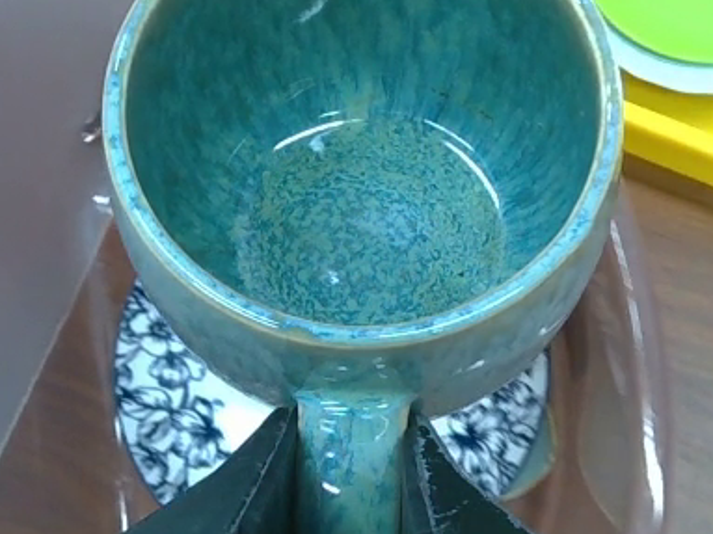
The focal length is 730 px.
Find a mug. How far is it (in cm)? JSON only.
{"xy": [365, 101], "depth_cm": 17.5}
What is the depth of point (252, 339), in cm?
11.9
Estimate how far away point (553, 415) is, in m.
0.378
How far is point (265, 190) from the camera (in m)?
0.173
